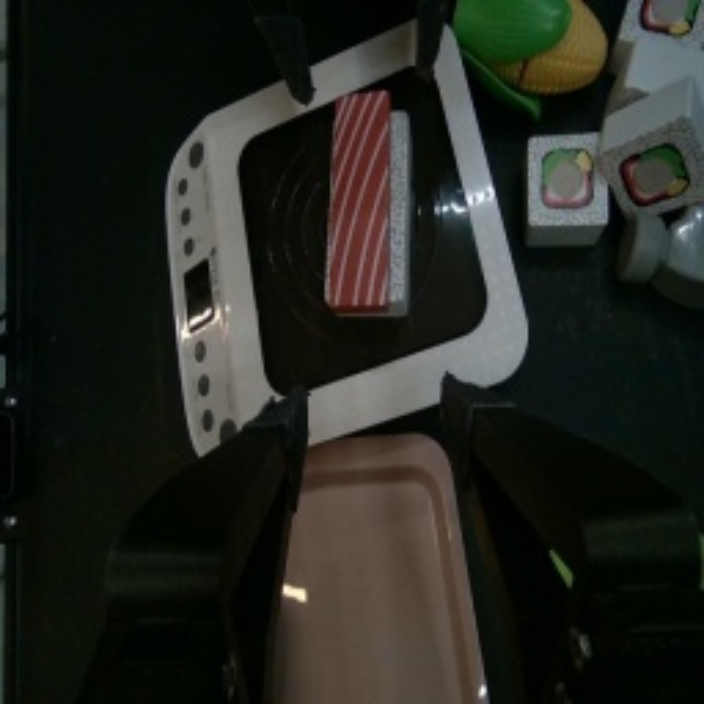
Straight-line distance, the pink tray at (372, 565) to point (39, 474): 22 centimeters.
The distance between the camera and the pink tray at (372, 565) comes out to 23 centimeters.
Depth-wise, of the white scale at (248, 262) and the black tabletop at (72, 306), the nearer is the white scale.
Point (20, 548) and the black tabletop at (72, 306) are 12 centimeters apart.
In terms of distance to the camera, between the green toy at (529, 31) and point (650, 603) the larger belongs to the green toy at (529, 31).
By my estimate, the salmon sushi at (367, 202) is 19 centimeters from the camera.
